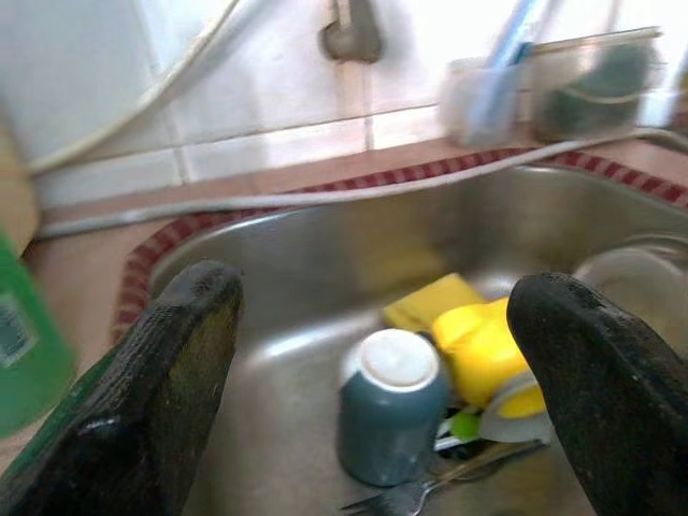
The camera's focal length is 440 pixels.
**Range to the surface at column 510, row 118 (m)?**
approx. 0.428 m

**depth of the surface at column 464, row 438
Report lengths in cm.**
approx. 33.5 cm

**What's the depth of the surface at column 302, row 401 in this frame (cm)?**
approx. 37.3 cm

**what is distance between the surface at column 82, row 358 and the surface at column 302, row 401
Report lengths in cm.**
approx. 19.8 cm

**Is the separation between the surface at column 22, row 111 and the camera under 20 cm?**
no

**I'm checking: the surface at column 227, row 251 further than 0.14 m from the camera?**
yes

